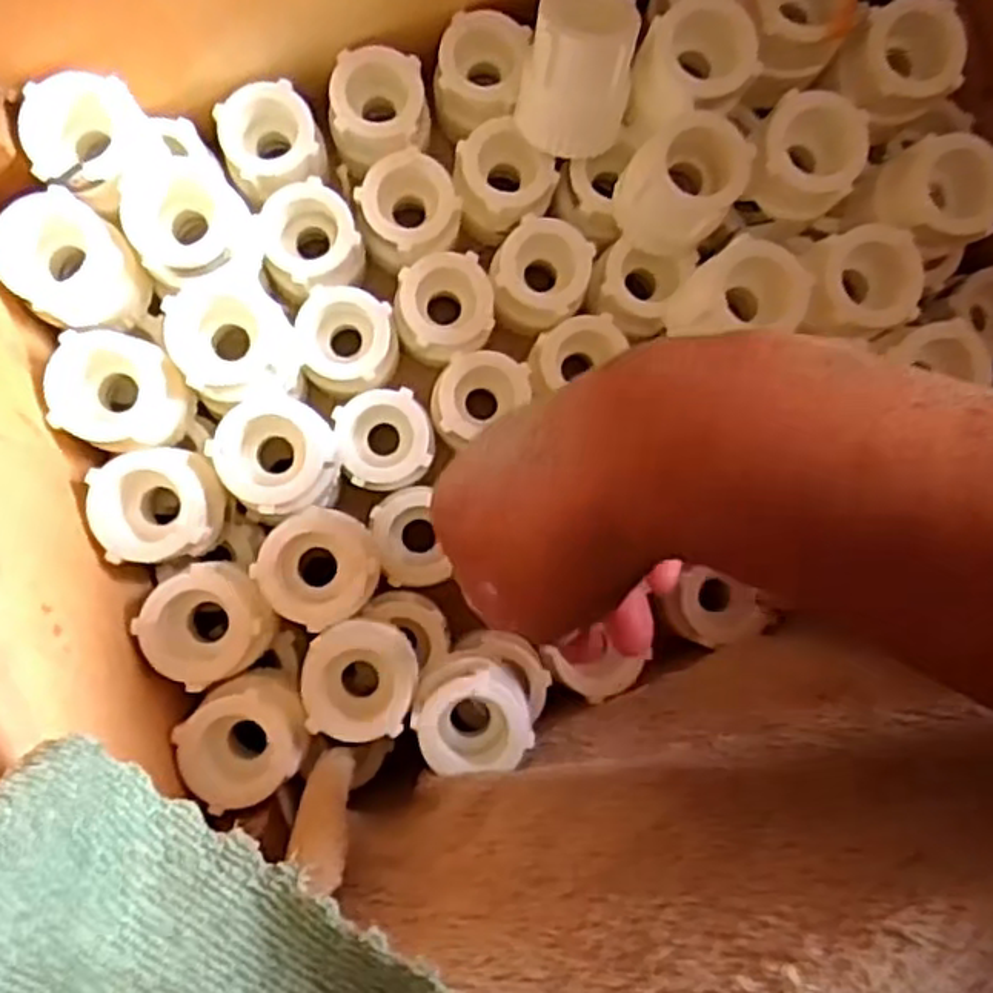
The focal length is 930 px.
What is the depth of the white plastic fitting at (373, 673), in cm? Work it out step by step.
Edge pixels: (359, 618), (359, 743)
Actual size: about 4.2 cm
Apparent size = 743 - 618 = 125 px
Distance from the camera = focal length * actual size / apparent size = 930 * 4.2 / 125 = 31.2 cm
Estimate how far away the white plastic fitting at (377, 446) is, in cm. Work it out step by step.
Edge pixels: (383, 388), (383, 492)
Actual size: about 4.1 cm
Apparent size = 492 - 388 = 104 px
Distance from the camera = focal length * actual size / apparent size = 930 * 4.1 / 104 = 36.7 cm
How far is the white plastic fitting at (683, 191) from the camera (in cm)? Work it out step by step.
Edge pixels: (734, 125), (630, 243)
Actual size: about 5.8 cm
Apparent size = sqrt((734 - 630)^2 + (243 - 125)^2) = 157 px
Distance from the camera = focal length * actual size / apparent size = 930 * 5.8 / 157 = 34.4 cm
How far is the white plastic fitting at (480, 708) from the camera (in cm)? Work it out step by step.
Edge pixels: (411, 722), (533, 722)
Actual size: about 4.3 cm
Apparent size = 533 - 411 = 122 px
Distance from the camera = focal length * actual size / apparent size = 930 * 4.3 / 122 = 32.8 cm
